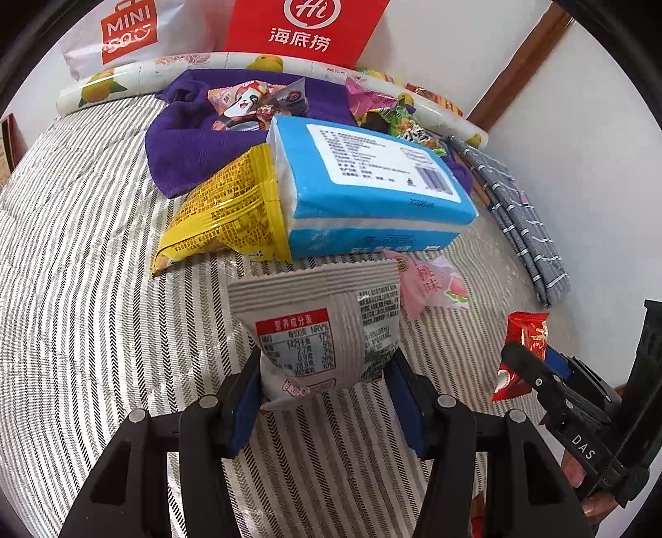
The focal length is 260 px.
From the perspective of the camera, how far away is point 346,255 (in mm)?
176

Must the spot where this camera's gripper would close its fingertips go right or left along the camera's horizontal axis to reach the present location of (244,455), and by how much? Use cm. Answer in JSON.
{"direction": "left", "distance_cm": 4.0}

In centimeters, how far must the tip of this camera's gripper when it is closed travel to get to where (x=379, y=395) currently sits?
4.4

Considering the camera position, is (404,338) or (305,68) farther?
(305,68)

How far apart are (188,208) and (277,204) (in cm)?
4.6

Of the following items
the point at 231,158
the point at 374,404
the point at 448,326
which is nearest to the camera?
the point at 374,404

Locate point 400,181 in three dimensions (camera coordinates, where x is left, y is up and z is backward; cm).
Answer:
(-4.7, 6.6, -14.6)

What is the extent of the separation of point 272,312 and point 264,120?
18.4 cm

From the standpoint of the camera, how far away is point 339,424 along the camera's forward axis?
12.4cm

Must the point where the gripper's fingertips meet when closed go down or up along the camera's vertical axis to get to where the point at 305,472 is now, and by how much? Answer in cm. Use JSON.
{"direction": "down", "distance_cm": 6.0}

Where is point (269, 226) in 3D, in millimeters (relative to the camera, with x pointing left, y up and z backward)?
(30, 31, -128)

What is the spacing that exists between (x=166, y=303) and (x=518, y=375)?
8.92 inches

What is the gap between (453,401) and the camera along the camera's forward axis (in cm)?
7.2

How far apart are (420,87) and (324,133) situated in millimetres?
528

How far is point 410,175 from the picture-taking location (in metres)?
0.154

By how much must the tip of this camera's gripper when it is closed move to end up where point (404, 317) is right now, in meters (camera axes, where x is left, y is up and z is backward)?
(-0.055, 0.014, -0.041)

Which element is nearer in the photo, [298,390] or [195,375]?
[298,390]

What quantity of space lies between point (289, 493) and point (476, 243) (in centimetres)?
29.9

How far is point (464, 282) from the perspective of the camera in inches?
8.41

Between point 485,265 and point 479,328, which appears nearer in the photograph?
point 479,328

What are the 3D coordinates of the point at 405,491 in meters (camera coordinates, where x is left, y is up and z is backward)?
(-0.048, -0.124, -0.112)

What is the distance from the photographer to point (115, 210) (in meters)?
0.132

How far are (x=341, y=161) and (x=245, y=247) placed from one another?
73 mm

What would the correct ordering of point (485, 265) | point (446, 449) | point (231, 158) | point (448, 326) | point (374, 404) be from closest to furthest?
point (446, 449), point (374, 404), point (231, 158), point (448, 326), point (485, 265)

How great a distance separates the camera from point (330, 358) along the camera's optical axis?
8.3cm

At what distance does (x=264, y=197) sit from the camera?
0.114 meters

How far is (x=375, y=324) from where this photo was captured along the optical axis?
9.0cm
